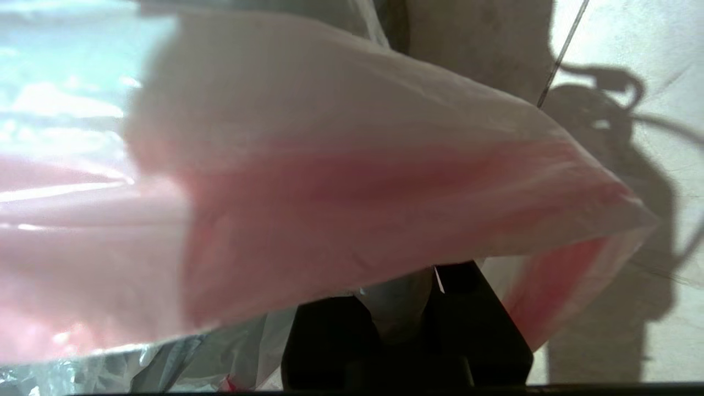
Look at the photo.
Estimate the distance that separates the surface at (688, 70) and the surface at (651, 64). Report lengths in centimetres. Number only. 2.1
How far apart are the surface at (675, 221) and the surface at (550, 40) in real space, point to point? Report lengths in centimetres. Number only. 16.4
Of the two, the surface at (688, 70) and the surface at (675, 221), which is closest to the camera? surface at (688, 70)
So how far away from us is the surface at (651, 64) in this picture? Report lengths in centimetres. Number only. 23.2
